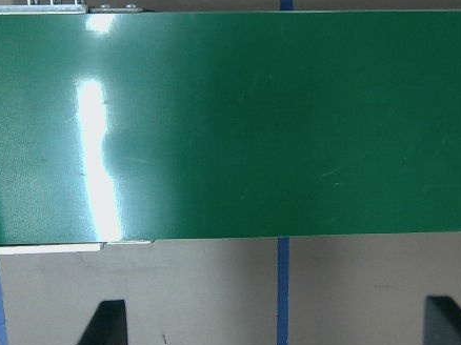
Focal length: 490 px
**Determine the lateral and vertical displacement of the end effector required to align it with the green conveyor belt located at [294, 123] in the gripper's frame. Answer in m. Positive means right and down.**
[+0.028, -0.047]

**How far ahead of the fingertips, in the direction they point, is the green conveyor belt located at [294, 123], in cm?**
16.6

